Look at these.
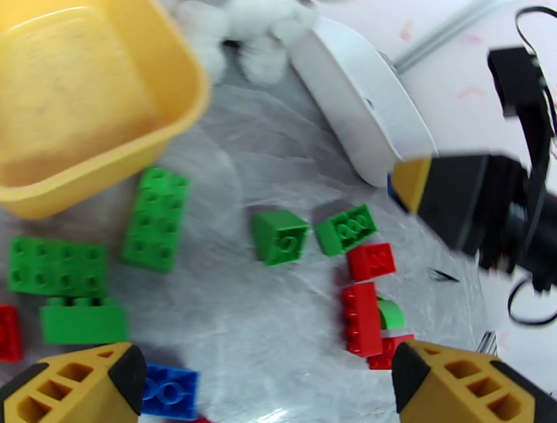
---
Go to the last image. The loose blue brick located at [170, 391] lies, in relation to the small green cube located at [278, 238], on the left side of it in the image.
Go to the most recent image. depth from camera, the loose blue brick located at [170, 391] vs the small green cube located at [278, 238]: closer
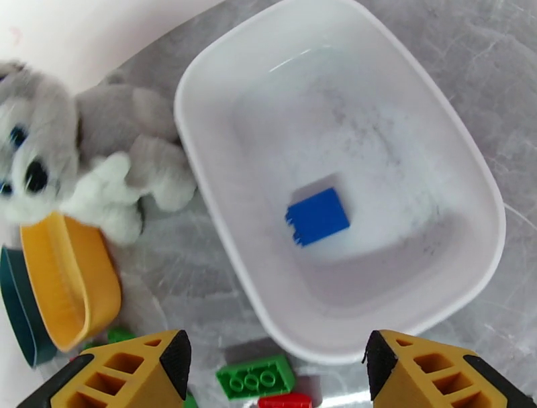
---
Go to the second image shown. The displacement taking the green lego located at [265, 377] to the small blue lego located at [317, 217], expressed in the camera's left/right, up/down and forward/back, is 1.5 inches to the right, 5.3 inches up and 0.0 inches forward.
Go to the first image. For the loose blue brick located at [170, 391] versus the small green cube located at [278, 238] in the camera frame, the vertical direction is down.
